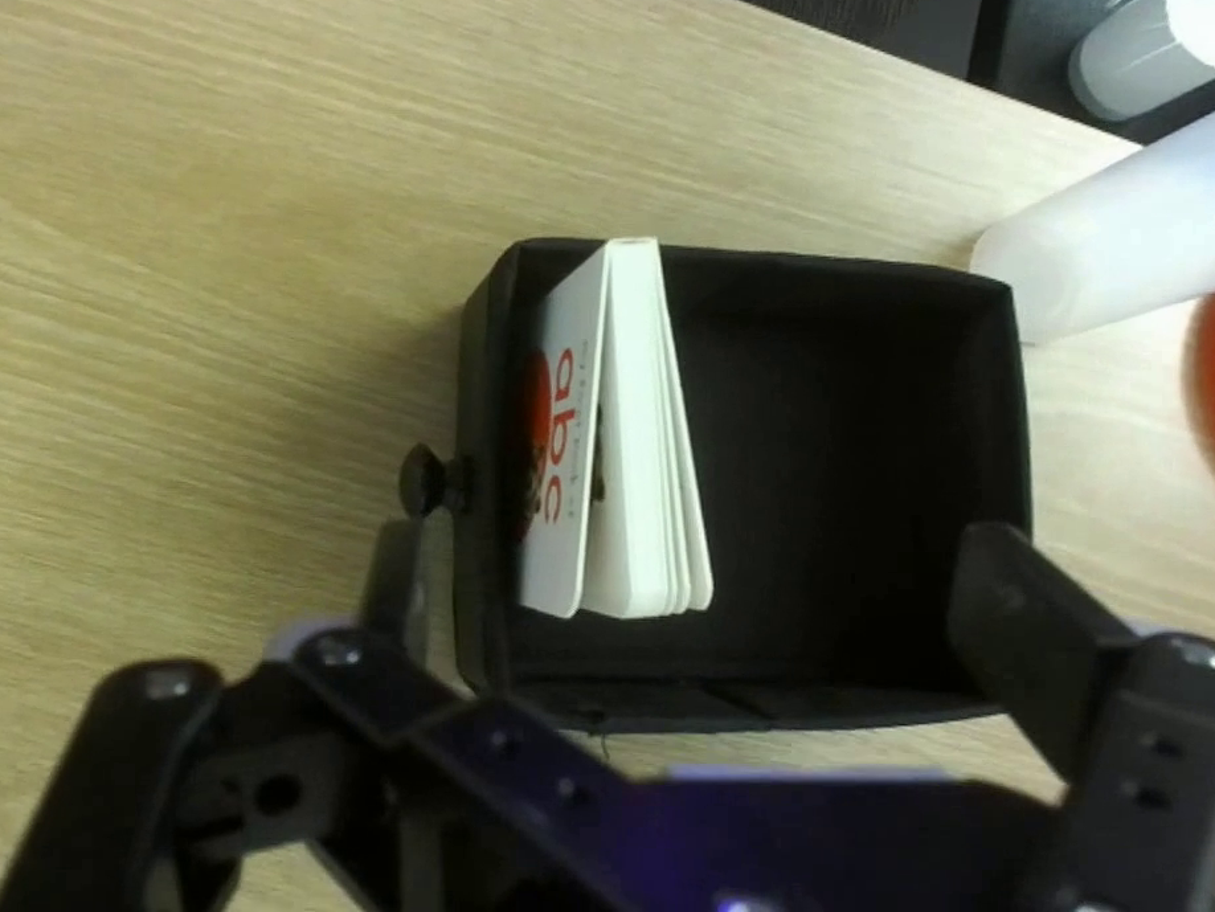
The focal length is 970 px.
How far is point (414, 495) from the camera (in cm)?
29.1
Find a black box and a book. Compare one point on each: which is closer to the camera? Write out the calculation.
Black box: at (849, 358), depth ~ 36.0 cm
Book: at (613, 559), depth ~ 23.3 cm
Depths: 23.3 < 36.0
Closer: book
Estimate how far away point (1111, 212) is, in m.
0.32
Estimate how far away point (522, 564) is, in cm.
26.7
